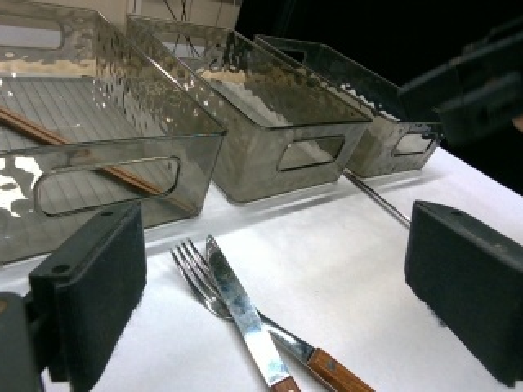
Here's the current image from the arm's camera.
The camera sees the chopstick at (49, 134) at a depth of twenty-nine centimetres.
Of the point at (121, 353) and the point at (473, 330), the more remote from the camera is the point at (121, 353).
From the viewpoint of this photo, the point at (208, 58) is fifty centimetres away.
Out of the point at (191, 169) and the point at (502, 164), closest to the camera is the point at (191, 169).
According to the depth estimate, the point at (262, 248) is twenty-seven centimetres from the camera.
